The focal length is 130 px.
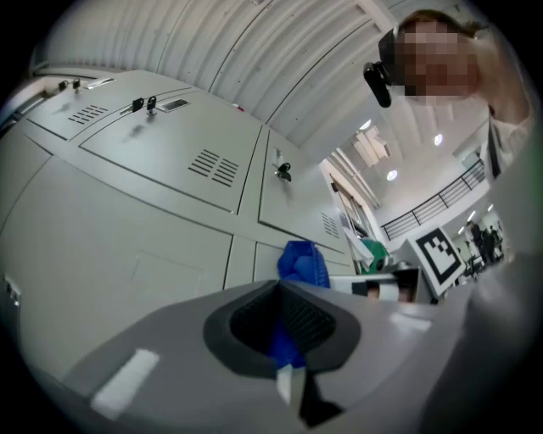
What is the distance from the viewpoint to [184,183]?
0.137m

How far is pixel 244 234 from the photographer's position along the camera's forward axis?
0.156 m

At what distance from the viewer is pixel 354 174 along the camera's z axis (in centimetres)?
433.1

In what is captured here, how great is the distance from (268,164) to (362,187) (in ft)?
19.940

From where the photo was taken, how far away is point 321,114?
3.774ft

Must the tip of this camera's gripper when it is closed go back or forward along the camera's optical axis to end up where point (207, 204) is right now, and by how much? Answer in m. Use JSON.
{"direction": "forward", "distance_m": 0.034}

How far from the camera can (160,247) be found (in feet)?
0.306

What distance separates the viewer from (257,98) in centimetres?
103.3

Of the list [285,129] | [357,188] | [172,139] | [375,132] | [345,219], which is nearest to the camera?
[172,139]

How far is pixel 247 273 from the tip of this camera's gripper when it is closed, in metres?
0.045

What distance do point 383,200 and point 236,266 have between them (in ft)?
24.118

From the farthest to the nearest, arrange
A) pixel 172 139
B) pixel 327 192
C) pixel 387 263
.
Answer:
pixel 327 192, pixel 172 139, pixel 387 263

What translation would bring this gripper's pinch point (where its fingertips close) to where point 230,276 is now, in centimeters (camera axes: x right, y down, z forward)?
(-5.2, 0.8, 1.1)

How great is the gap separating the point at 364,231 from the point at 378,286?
4212 mm

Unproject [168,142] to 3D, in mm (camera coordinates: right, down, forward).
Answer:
(-159, -113, 145)

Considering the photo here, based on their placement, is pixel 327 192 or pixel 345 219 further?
pixel 345 219

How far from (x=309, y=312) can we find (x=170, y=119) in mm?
338

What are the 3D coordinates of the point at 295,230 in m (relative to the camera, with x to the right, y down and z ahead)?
(0.038, 0.024, 0.219)

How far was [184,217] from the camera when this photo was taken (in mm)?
120

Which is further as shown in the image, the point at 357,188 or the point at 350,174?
the point at 357,188

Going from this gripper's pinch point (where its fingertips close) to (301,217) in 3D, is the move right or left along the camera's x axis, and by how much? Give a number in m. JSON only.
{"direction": "right", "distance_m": 0.048}

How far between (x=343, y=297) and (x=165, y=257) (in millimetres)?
145

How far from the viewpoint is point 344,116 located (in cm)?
96.4

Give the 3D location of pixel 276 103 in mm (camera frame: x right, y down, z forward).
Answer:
(26, -1202, 1089)

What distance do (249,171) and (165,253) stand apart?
0.182 metres

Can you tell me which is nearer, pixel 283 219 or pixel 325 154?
pixel 283 219

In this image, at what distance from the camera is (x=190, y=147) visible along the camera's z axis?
0.167 m
